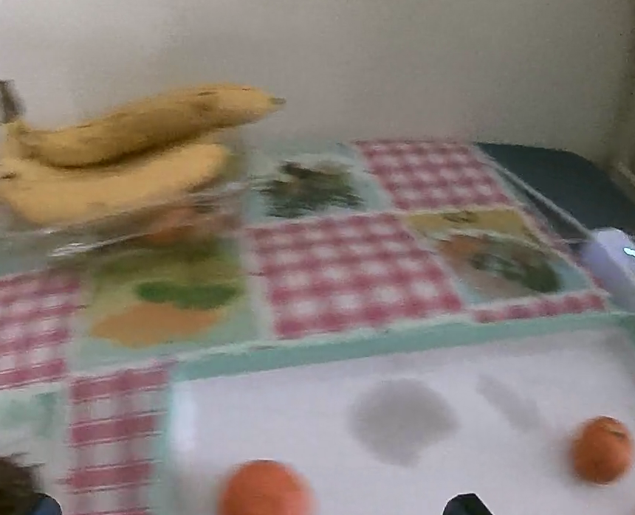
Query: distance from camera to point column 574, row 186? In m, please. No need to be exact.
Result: 0.44 meters
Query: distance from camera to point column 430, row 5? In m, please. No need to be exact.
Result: 0.39 meters
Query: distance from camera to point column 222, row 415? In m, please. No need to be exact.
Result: 0.21 meters
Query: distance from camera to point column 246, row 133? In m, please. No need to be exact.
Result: 0.43 meters
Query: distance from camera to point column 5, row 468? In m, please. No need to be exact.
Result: 0.16 meters
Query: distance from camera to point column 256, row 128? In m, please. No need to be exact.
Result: 0.43 meters
